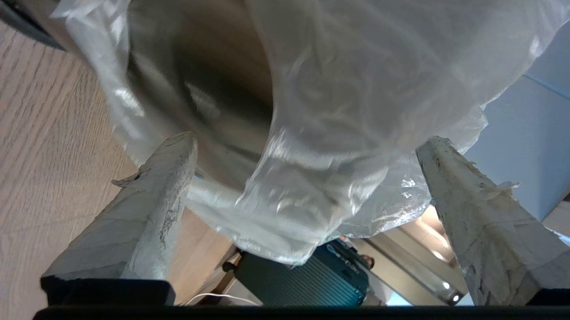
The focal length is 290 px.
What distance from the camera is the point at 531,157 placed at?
0.836 m

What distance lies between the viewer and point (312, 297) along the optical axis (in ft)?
4.603

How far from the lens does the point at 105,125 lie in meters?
0.364

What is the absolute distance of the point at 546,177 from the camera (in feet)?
2.744

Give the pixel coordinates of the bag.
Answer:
(339,110)

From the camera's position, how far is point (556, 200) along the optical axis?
2.774 ft

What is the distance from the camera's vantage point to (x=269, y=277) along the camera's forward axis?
148.1cm

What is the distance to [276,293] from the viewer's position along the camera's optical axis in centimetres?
146.3

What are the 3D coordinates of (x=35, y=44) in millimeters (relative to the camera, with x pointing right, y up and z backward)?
(-220, 104, -251)

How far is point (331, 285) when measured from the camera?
4.527ft
